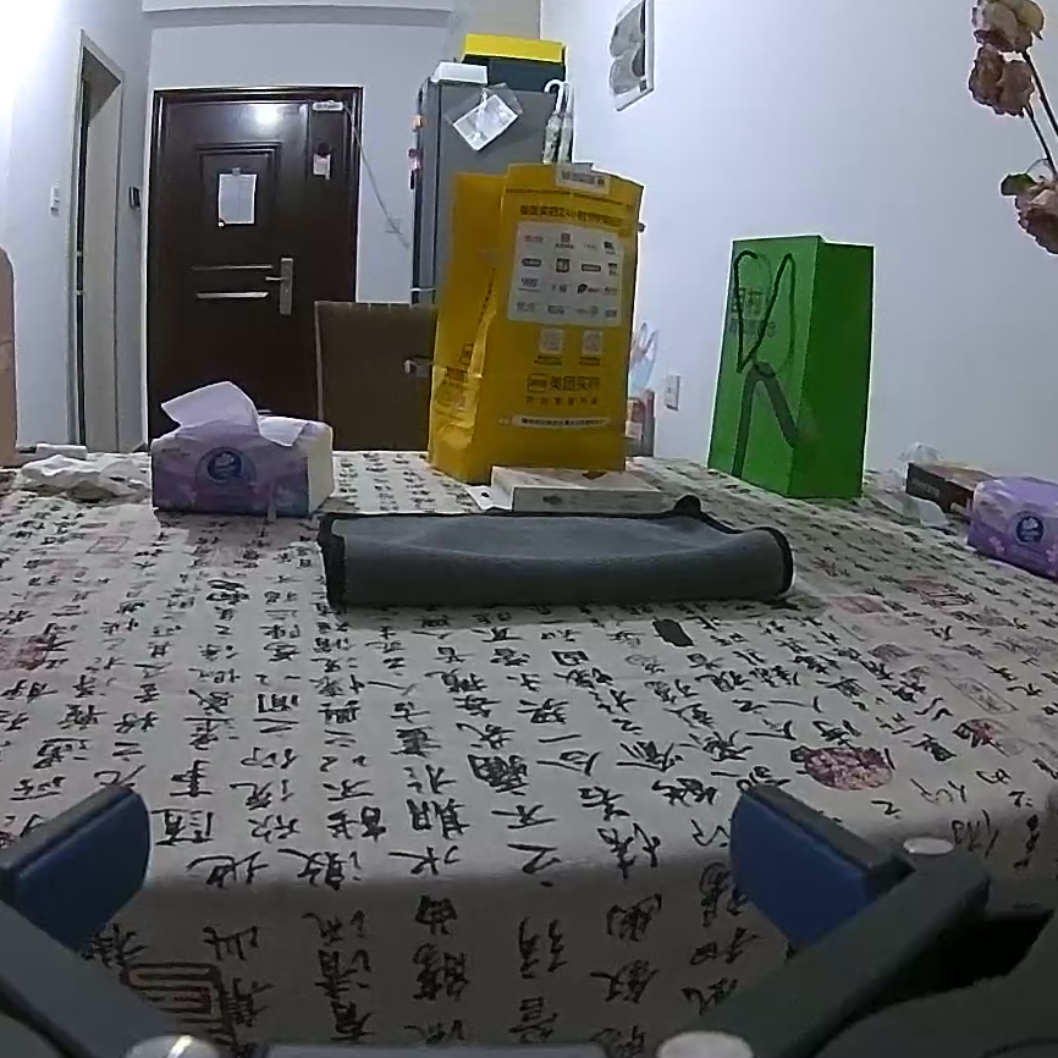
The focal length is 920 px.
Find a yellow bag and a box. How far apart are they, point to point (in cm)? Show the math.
Yellow bag: at (532, 342), depth ~ 82.3 cm
Box: at (789, 414), depth ~ 87.6 cm
Difference across the image ~ 27.6 cm
Depth difference = 87.6 - 82.3 = 5.3 cm
Distance = sqrt(difference across the image**2 + depth difference**2) = sqrt(27.6**2 + 5.3**2) = 28.1 cm
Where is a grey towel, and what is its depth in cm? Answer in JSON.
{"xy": [688, 546], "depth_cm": 56.3}
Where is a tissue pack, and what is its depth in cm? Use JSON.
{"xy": [1054, 530], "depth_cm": 61.3}
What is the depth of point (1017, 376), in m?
1.013
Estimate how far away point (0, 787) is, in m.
0.307
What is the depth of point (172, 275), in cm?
468.5
